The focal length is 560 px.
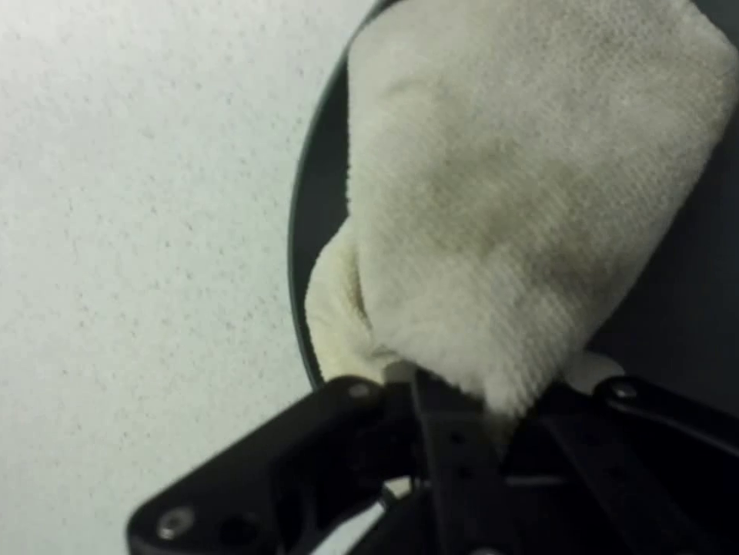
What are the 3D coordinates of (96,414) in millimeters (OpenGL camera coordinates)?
(-157, -79, -318)

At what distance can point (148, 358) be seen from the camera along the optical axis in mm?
293

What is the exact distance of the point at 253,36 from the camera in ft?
0.754

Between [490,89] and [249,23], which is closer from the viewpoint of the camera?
[490,89]

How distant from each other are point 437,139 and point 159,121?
0.565 feet

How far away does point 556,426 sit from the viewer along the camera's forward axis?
103 millimetres

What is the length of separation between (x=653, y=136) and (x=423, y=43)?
0.192 ft

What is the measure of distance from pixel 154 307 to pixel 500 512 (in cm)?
24.2

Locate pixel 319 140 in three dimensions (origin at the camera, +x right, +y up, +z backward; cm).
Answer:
(-1.9, 5.2, -21.3)

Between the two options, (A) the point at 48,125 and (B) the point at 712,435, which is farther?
(A) the point at 48,125

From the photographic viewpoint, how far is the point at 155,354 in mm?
291

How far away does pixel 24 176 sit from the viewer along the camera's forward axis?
29.5 centimetres

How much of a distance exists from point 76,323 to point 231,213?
0.412ft

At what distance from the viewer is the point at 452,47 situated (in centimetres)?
13.9

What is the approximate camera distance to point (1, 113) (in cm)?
29.0

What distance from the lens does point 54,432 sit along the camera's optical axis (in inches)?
13.21

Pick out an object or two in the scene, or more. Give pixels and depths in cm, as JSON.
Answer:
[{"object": "cloth", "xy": [526, 177], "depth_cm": 12.8}]

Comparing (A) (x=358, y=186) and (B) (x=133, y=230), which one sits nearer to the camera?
(A) (x=358, y=186)
